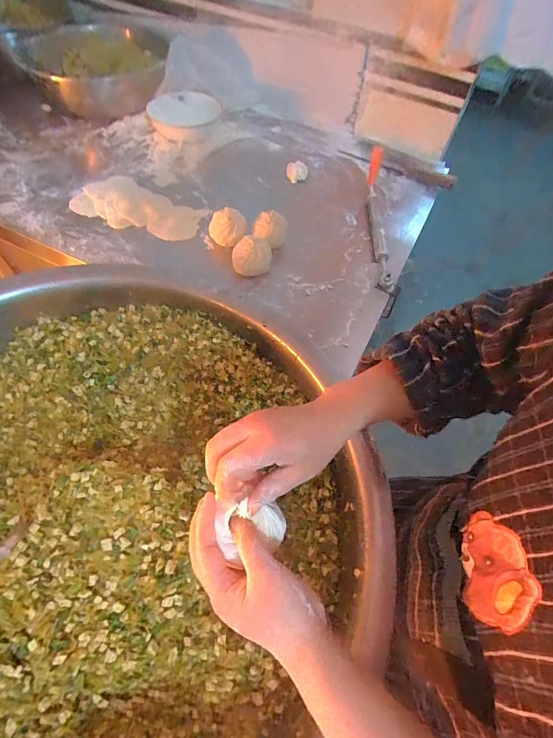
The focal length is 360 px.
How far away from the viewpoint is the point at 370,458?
447 millimetres

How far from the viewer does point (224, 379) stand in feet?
1.83

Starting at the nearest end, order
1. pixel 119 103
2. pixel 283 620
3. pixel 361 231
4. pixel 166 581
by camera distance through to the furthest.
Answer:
1. pixel 283 620
2. pixel 166 581
3. pixel 361 231
4. pixel 119 103

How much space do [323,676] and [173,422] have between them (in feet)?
1.30

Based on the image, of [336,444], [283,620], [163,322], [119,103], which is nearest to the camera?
[283,620]

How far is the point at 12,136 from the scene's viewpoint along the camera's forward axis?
3.074 feet

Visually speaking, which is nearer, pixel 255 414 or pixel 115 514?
pixel 255 414

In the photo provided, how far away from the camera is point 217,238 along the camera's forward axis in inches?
27.90

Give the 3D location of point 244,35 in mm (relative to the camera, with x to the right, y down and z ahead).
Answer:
(-103, -1067, 1164)

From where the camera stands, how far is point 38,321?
1.980 feet

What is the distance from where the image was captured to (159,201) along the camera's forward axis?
785 millimetres

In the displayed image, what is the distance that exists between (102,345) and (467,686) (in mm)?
580

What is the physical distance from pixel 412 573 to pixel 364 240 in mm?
608

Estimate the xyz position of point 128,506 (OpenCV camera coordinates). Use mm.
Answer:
(-179, 166, 440)

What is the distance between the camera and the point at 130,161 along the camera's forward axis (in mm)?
874

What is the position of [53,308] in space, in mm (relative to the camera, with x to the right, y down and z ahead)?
(-370, -100, 603)

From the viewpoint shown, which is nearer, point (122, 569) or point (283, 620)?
point (283, 620)

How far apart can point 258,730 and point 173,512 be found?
9.47 inches

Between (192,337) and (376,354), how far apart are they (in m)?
0.30

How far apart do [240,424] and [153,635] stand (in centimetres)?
28.7

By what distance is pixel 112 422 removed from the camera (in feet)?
1.80

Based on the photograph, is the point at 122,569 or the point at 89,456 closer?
the point at 122,569

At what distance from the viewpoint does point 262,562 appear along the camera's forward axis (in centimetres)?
27.6
